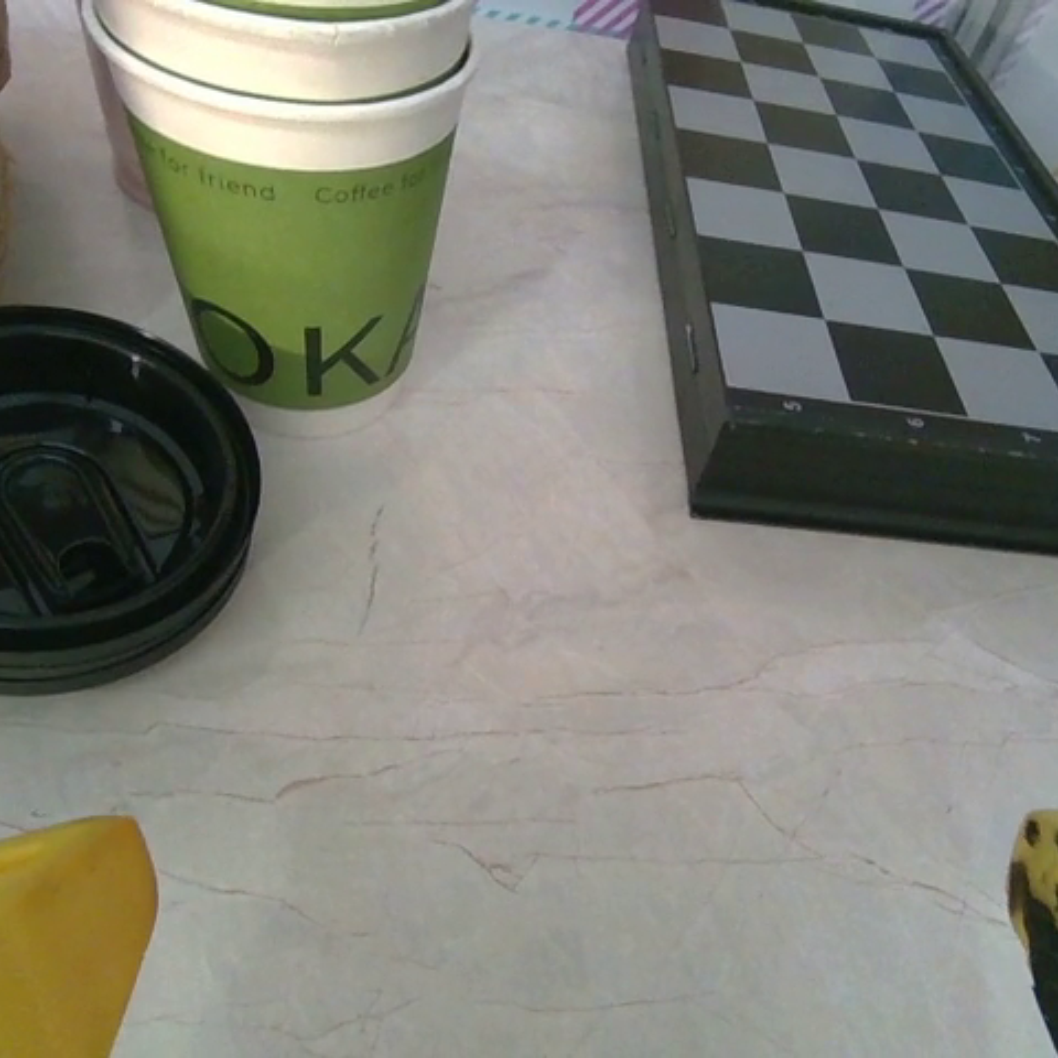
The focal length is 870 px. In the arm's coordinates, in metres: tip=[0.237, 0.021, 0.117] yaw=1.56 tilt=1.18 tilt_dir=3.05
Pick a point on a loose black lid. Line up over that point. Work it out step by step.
Loose black lid: pixel (51, 497)
Going straight down, the gripper lands at: (473, 1053)
Gap right in the picture ≈ -0.112 m
Gap up in the picture ≈ 0.107 m
Picture right, in the arm's axes = (cos(yaw), sin(yaw)) = (cos(1.56), sin(1.56)) = (0.011, 1.000)
Picture up, in the arm's axes = (-sin(yaw), cos(yaw)) = (-1.000, 0.011)
Move = gap right × picture right + gap up × picture up = -0.112 × (0.011, 1.000) + 0.107 × (-1.000, 0.011) = (-0.108, -0.111) m
Goal = tip + move = (0.237, 0.021) + (-0.108, -0.111) = (0.129, -0.090) m
Length of the move = √((-0.108)² + (-0.111)²) = 0.155 m
Already lined up (within 0.02 m)? 0.155 ≥ 0.02, so no
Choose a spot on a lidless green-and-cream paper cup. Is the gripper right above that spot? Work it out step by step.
Lidless green-and-cream paper cup: pixel (294, 245)
Going straight down, the gripper lands at: (473, 1053)
Gap right in the picture ≈ -0.063 m
Gap up in the picture ≈ 0.153 m
Picture right, in the arm's axes = (cos(yaw), sin(yaw)) = (cos(1.56), sin(1.56)) = (0.011, 1.000)
Picture up, in the arm's axes = (-sin(yaw), cos(yaw)) = (-1.000, 0.011)
Move = gap right × picture right + gap up × picture up = -0.063 × (0.011, 1.000) + 0.153 × (-1.000, 0.011) = (-0.154, -0.061) m
Goal = tip + move = (0.237, 0.021) + (-0.154, -0.061) = (0.083, -0.040) m
Length of the move = √((-0.154)² + (-0.061)²) = 0.166 m
Lined up (within 0.02 m)? 0.166 ≥ 0.02, so no
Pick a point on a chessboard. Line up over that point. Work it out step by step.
Chessboard: pixel (909, 245)
Going straight down, the gripper lands at: (473, 1053)
Gap right in the picture ≈ 0.144 m
Gap up in the picture ≈ 0.267 m
Picture right, in the arm's axes = (cos(yaw), sin(yaw)) = (cos(1.56), sin(1.56)) = (0.011, 1.000)
Picture up, in the arm's axes = (-sin(yaw), cos(yaw)) = (-1.000, 0.011)
Move = gap right × picture right + gap up × picture up = 0.144 × (0.011, 1.000) + 0.267 × (-1.000, 0.011) = (-0.265, 0.147) m
Goal = tip + move = (0.237, 0.021) + (-0.265, 0.147) = (-0.028, 0.168) m
Length of the move = √((-0.265)² + 0.147²) = 0.303 m
Already lined up (within 0.02 m)? 0.303 ≥ 0.02, so no
